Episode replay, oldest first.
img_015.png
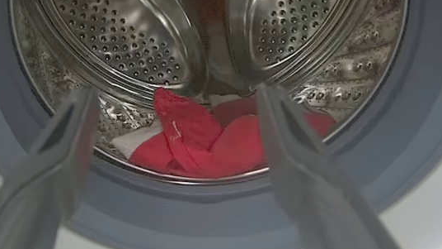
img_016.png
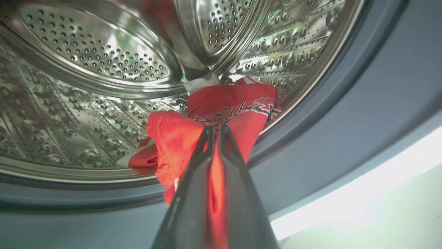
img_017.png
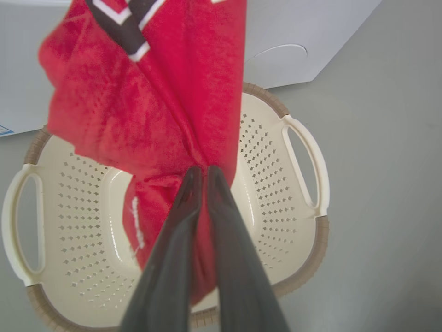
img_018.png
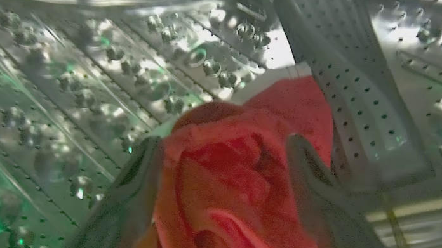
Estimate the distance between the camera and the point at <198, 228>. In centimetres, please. 10.8
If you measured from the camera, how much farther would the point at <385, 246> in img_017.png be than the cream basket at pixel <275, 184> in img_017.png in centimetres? 7.8
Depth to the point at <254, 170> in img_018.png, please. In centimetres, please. 12.1
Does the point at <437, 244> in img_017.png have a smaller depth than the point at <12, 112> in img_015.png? no
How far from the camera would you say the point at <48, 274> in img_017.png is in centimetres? 21.3
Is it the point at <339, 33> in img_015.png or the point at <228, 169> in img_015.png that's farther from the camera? point at <339, 33> in img_015.png
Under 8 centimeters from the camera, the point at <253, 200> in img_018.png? no
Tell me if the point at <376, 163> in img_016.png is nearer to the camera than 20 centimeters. yes
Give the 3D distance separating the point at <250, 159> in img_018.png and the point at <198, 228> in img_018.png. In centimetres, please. 3.3
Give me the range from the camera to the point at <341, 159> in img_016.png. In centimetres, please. 14.4
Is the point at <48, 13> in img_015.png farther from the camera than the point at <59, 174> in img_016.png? yes
